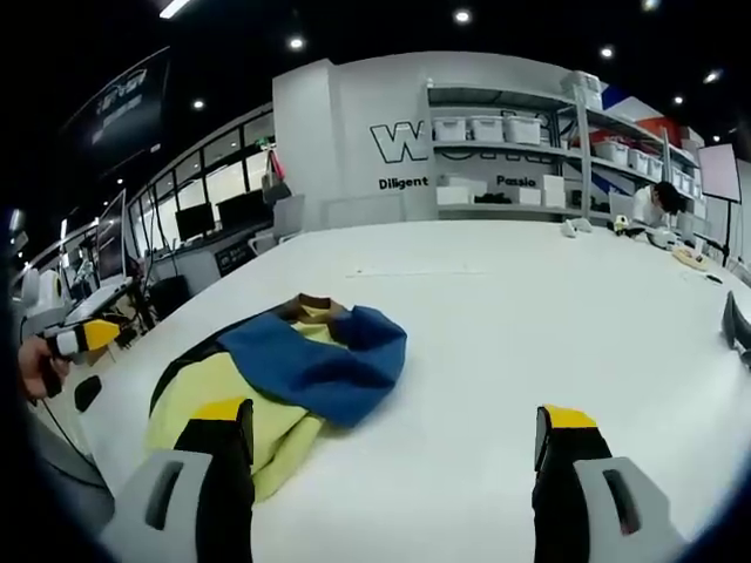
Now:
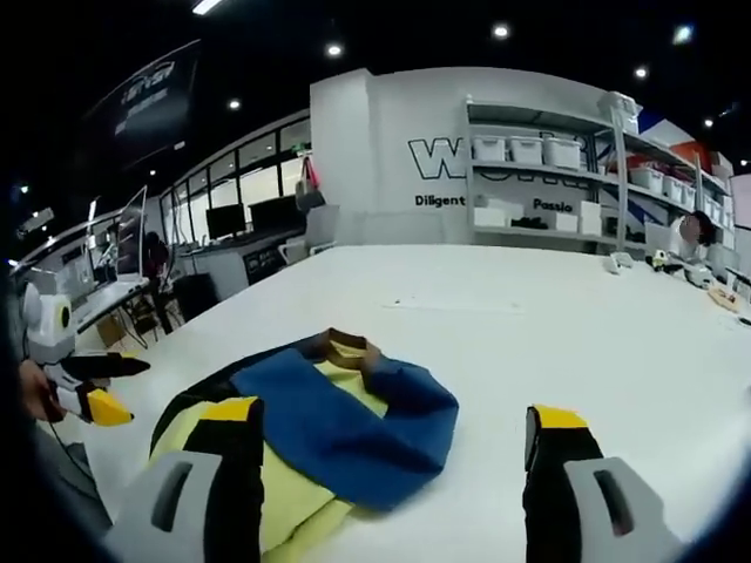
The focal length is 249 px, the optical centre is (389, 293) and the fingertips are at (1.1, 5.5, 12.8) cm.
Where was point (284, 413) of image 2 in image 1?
[263, 362]
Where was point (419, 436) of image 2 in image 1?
[375, 362]
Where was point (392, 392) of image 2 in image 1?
[351, 332]
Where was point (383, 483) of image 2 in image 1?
[348, 401]
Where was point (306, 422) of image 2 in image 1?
[283, 367]
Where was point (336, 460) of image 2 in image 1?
[308, 390]
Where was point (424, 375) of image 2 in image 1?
[376, 315]
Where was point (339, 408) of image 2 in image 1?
[310, 353]
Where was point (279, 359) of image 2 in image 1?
[258, 321]
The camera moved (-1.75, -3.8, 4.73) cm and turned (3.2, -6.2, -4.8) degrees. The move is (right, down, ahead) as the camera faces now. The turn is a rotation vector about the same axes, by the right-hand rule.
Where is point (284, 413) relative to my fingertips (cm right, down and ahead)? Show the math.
Match in image 1: (263, 362)
Lens distortion: too large to triangulate
Depth ≈ 21.0 cm
Right of the camera ≈ -10.5 cm
Down from the camera ≈ 11.9 cm
Offset = (right, down, depth) − fingertips = (-10.5, 11.9, 21.0) − (1.1, 5.5, 12.8) = (-11.6, 6.4, 8.2) cm
Between the fingers? no
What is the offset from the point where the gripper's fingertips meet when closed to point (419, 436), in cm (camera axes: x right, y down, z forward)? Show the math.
Match in image 1: (375, 362)
Lens distortion: too large to triangulate
Depth ≈ 17.0 cm
Right of the camera ≈ 2.3 cm
Down from the camera ≈ 11.2 cm
Offset = (right, down, depth) − fingertips = (2.3, 11.2, 17.0) − (1.1, 5.5, 12.8) = (1.2, 5.7, 4.2) cm
Between the fingers? no
